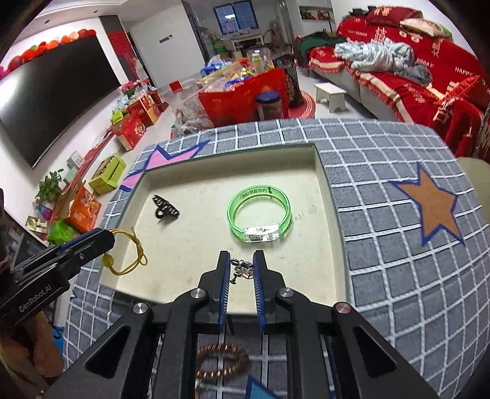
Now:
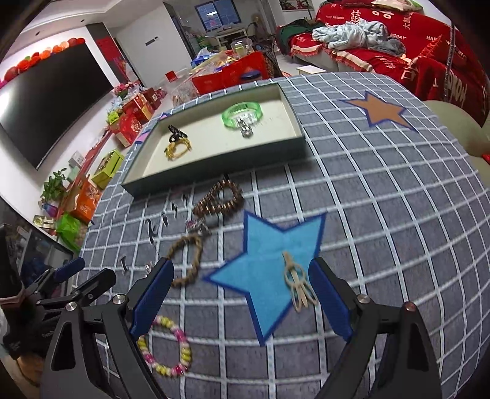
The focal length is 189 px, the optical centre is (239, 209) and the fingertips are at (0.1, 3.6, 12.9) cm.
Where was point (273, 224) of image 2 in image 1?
[279, 396]
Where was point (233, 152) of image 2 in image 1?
[240, 313]
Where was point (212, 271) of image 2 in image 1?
out of view
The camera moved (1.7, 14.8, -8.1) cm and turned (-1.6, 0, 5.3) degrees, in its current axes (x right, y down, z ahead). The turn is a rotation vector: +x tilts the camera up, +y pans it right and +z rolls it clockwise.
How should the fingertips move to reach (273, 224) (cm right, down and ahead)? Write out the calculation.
Match in image 1: (279, 396)
Lens distortion: too large to triangulate
Depth ≈ 18.9 cm
Right of the camera = (x - centre x) × depth / focal length = (273 - 239) × 18.9 / 189 = 3.4 cm
Down from the camera = (y - centre y) × depth / focal length = (224 - 209) × 18.9 / 189 = 1.5 cm
From the fingertips = (right, down, depth) - fingertips = (3.4, 1.5, 18.9) - (0.1, 3.6, 12.9) = (3.3, -2.1, 6.0) cm
Between the fingers? no
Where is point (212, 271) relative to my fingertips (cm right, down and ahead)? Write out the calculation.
Match in image 1: out of view, so can't triangulate
Depth ≈ 18.1 cm
Right of the camera ≈ -2.7 cm
Down from the camera ≈ 6.2 cm
From the fingertips = (right, down, depth) - fingertips = (-2.7, 6.2, 18.1) - (0.1, 3.6, 12.9) = (-2.8, 2.6, 5.2) cm
Between the fingers? no
